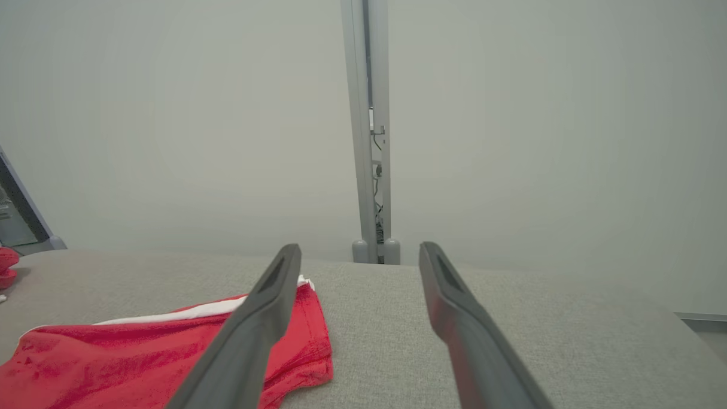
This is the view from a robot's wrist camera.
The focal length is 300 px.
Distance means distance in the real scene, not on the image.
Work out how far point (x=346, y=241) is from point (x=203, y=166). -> approx. 37.5cm
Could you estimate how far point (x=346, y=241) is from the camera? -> approx. 71.1cm
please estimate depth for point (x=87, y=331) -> approx. 26.3cm
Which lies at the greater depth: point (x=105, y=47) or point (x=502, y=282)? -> point (x=105, y=47)
